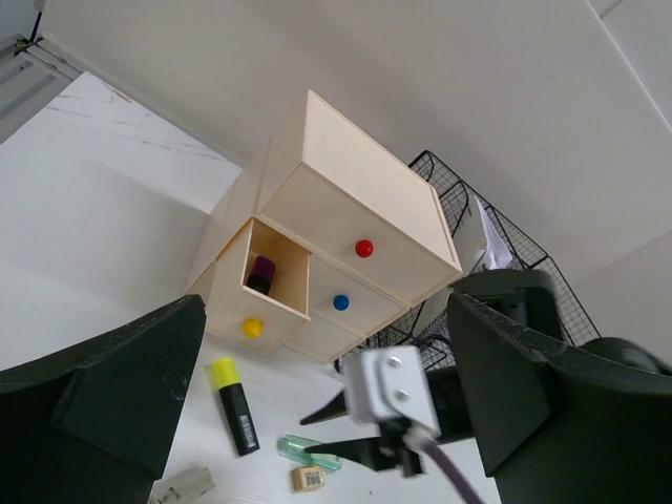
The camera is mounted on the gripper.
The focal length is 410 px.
<question>What's the depth of the spot at x=655, y=392 in this frame?
(a) 10.6 cm (b) 20.1 cm (c) 3.0 cm (d) 5.6 cm</question>
<answer>d</answer>
<question>Please report the distance between the lens and the spot at x=55, y=284.
(a) 20.1 cm (b) 79.6 cm (c) 10.1 cm (d) 40.0 cm</question>
<answer>d</answer>
<question>How far does the camera sit from the spot at x=534, y=109?
(a) 292.0 cm (b) 113.4 cm (c) 70.6 cm (d) 181.9 cm</question>
<answer>c</answer>
<question>Compute the depth difference, the spot at x=227, y=147 minus the spot at x=282, y=461.
(a) 28.0 cm (b) 117.5 cm (c) 57.4 cm (d) 240.7 cm</question>
<answer>a</answer>
<question>Kindly provide the distance between the spot at x=534, y=109 and the spot at x=376, y=18.
(a) 16.0 cm (b) 125.3 cm (c) 31.7 cm (d) 63.0 cm</question>
<answer>c</answer>
<question>Give me the depth of the spot at x=159, y=342.
(a) 7.7 cm (b) 11.5 cm</question>
<answer>b</answer>
<question>Estimate how far from the lens the spot at x=376, y=18 is.
(a) 39.8 cm (b) 60.6 cm (c) 92.3 cm</question>
<answer>b</answer>
